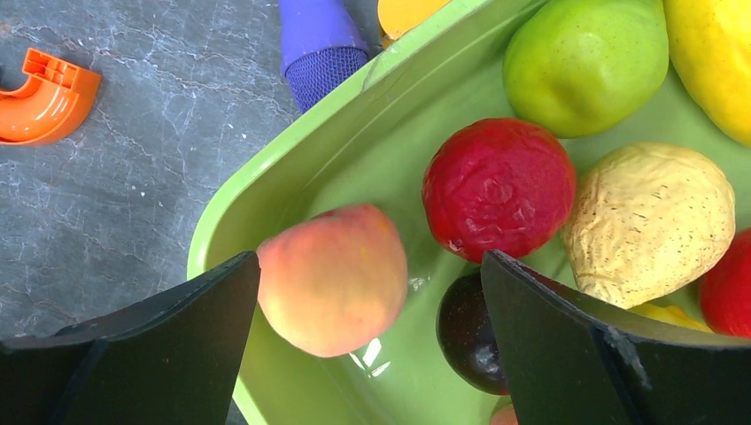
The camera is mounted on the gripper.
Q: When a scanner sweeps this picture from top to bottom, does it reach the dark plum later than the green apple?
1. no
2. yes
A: 2
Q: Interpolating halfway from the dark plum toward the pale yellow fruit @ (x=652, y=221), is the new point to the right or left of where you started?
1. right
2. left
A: 1
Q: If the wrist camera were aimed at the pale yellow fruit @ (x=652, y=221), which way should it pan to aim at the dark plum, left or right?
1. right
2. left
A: 2
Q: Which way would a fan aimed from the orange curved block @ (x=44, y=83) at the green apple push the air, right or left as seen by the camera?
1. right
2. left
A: 1
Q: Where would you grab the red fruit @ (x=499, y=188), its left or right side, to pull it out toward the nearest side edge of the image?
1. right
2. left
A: 1
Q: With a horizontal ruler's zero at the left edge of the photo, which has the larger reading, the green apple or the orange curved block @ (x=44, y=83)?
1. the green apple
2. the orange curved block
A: 1
